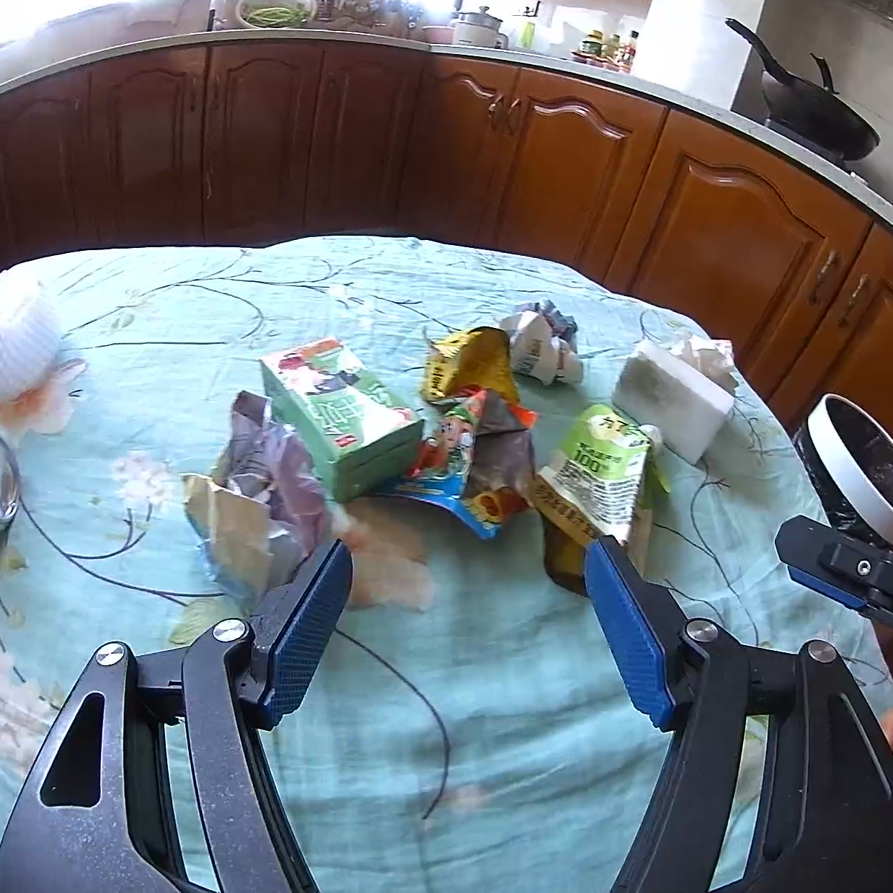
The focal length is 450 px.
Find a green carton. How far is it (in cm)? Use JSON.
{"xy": [360, 432], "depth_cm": 19.0}
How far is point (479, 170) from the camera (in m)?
1.122
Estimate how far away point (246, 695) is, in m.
0.060
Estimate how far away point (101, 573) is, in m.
0.140
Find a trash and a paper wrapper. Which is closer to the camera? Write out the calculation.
Trash: at (476, 468), depth ≈ 19.7 cm
Paper wrapper: at (259, 514), depth ≈ 13.4 cm
Depths: 13.4 < 19.7
Answer: paper wrapper
